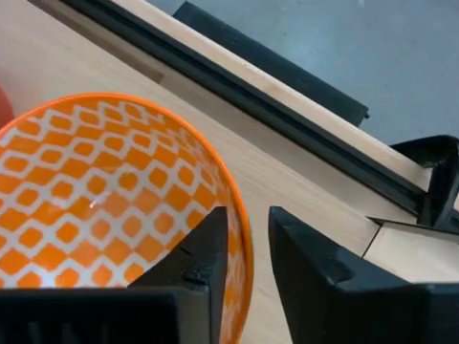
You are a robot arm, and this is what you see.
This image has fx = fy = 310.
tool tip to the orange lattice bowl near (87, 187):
86 millimeters
